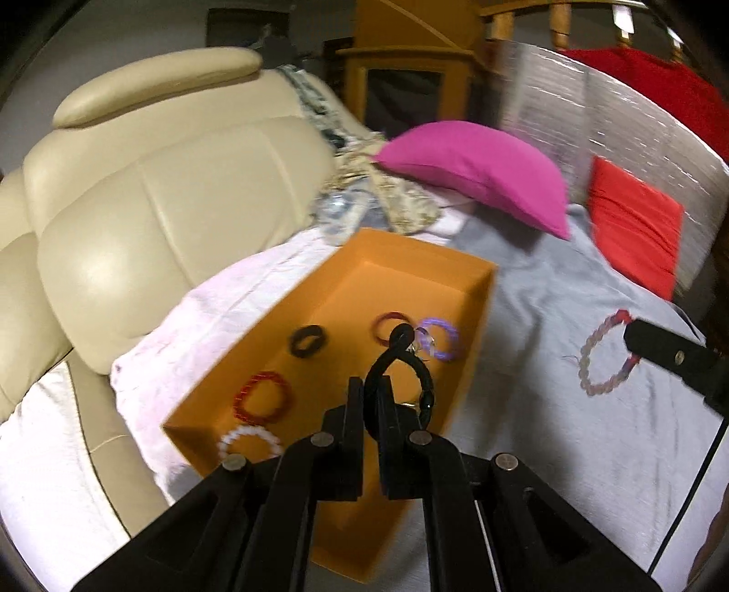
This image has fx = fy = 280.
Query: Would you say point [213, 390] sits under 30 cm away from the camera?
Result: Yes.
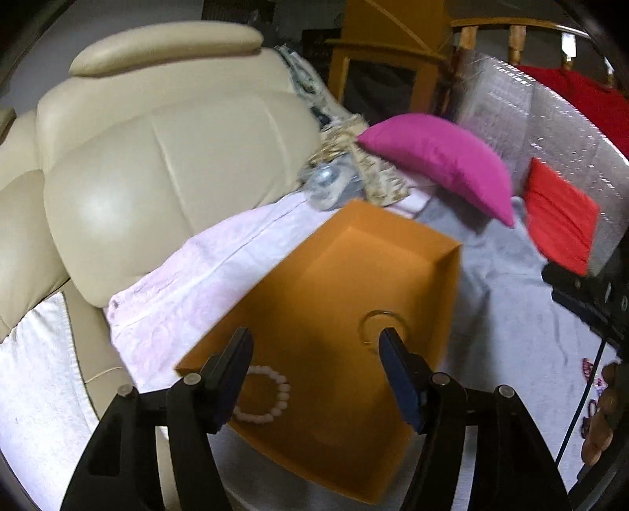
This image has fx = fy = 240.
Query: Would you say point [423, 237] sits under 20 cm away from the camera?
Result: No.
